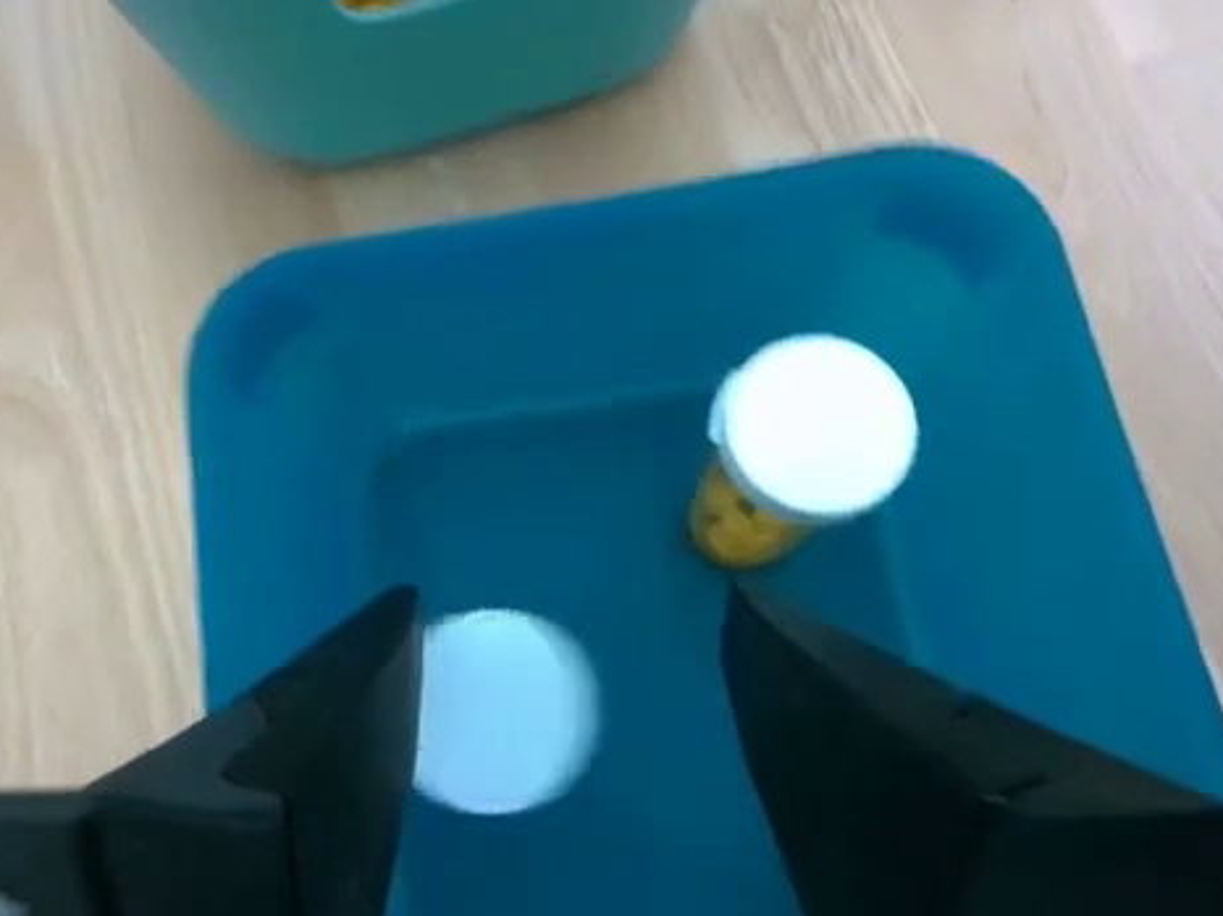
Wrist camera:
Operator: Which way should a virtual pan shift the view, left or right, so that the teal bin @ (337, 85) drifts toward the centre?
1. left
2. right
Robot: 1
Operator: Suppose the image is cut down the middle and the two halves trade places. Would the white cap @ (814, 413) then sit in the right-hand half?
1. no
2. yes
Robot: 1
